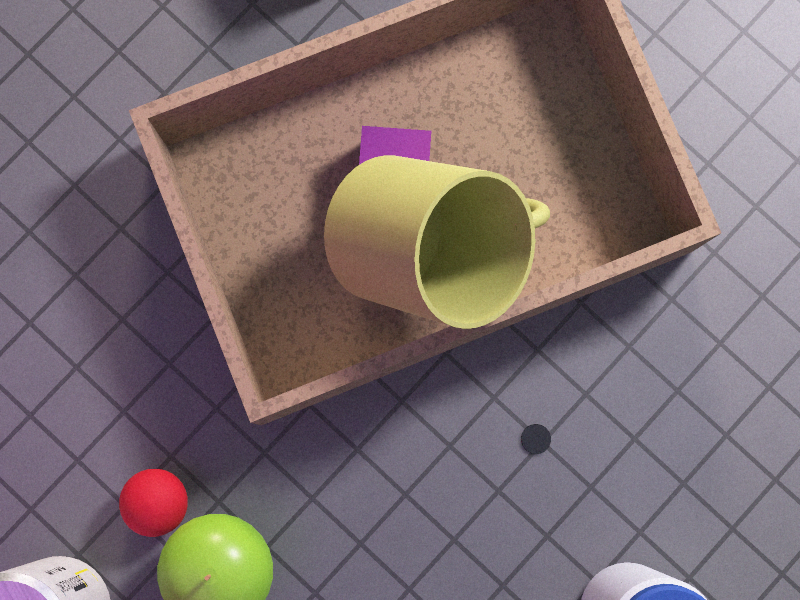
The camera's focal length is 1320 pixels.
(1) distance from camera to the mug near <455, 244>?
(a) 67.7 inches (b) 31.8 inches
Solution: b
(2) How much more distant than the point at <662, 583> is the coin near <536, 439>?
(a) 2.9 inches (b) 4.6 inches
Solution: b
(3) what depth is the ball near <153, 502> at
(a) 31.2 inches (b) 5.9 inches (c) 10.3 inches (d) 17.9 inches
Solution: a
